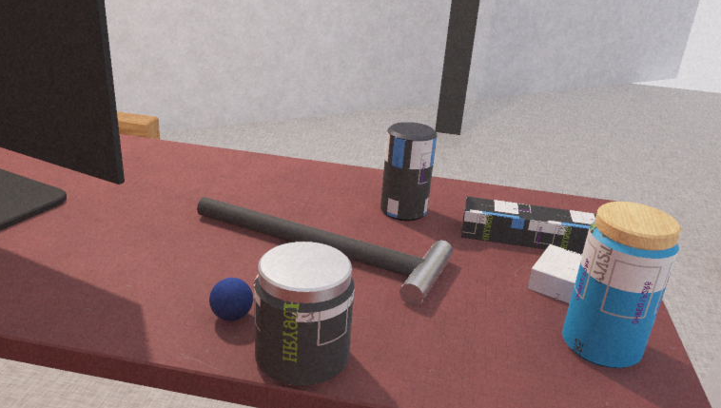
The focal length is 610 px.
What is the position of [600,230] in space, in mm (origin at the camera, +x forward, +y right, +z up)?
(548, 216, -24)

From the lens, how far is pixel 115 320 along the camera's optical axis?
1.962 ft

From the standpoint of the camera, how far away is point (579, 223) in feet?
2.539

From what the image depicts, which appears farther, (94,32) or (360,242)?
(360,242)

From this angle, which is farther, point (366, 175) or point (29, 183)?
point (366, 175)

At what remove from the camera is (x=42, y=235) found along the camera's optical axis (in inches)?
28.96

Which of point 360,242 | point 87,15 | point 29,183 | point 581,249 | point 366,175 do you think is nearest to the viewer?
point 87,15

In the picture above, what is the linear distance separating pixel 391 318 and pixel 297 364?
5.73 inches

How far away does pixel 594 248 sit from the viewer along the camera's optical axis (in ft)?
1.813

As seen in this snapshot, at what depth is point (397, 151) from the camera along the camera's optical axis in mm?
794

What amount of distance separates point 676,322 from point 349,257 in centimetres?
155.7

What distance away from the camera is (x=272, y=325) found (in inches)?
19.95

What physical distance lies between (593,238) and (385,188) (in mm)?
330

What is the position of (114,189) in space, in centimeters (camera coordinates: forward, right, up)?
(86.2, -34.6, 2.0)

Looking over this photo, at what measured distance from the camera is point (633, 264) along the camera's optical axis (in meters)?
0.530

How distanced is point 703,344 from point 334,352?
5.440 ft

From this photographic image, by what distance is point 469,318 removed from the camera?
2.105 ft

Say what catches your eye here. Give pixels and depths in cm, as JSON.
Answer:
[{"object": "jar", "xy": [620, 283], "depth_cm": 54.0}, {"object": "box", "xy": [525, 224], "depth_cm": 77.8}, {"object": "can", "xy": [408, 170], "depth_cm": 79.9}, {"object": "hammer", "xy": [352, 248], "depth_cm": 71.6}]
